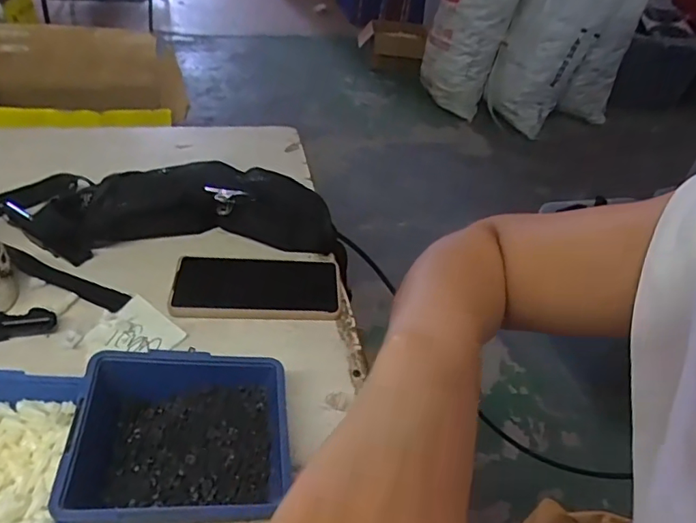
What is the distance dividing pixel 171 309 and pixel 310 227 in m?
0.176

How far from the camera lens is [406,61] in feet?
8.212

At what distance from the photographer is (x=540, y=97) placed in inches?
101.84

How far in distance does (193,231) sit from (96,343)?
0.500 ft

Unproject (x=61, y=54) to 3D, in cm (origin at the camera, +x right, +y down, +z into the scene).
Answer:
(-45.4, -32.6, 82.3)

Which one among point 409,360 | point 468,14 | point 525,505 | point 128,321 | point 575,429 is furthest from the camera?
point 468,14

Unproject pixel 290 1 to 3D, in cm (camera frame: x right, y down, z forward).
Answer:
(-28.2, -127.2, 253.9)

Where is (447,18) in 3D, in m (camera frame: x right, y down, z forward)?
(0.410, -0.996, 2.131)

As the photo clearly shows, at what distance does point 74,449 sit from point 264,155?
0.484 meters

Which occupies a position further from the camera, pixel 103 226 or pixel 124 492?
pixel 103 226

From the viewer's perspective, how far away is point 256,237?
56.0 centimetres

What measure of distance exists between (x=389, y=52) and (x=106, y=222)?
6.936 feet

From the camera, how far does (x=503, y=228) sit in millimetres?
361

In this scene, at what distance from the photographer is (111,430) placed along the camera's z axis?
1.232 feet

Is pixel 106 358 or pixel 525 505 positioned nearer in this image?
pixel 106 358

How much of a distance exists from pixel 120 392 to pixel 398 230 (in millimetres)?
1589

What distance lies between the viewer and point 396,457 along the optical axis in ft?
0.654

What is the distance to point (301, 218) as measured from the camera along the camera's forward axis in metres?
0.579

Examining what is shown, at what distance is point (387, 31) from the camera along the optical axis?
2.371 meters

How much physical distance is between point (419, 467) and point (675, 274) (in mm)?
156

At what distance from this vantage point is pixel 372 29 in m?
2.202

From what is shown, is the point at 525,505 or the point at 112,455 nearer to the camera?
the point at 112,455

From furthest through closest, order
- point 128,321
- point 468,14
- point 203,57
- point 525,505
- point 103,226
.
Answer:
1. point 468,14
2. point 203,57
3. point 525,505
4. point 103,226
5. point 128,321
